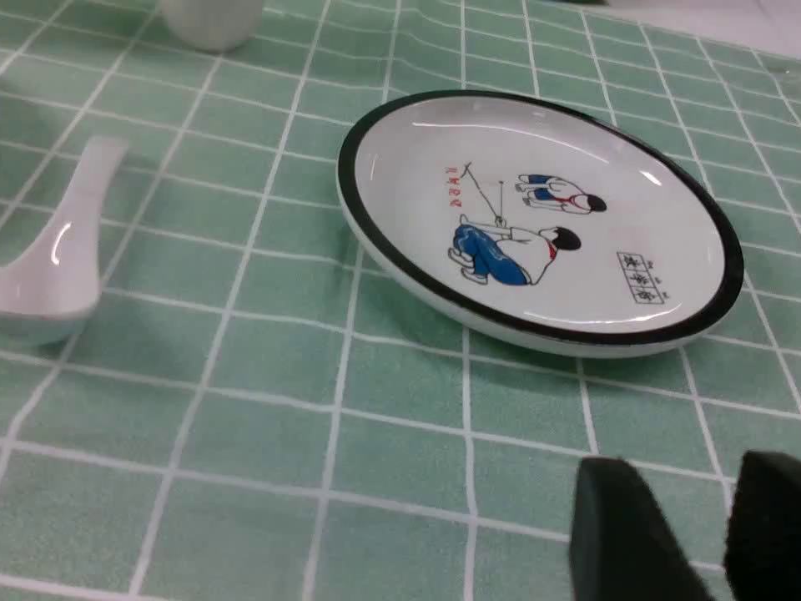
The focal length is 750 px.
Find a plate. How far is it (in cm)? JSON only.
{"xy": [523, 214], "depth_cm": 37.4}
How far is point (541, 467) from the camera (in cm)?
27.2
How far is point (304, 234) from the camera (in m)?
0.34
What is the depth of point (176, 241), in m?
0.32
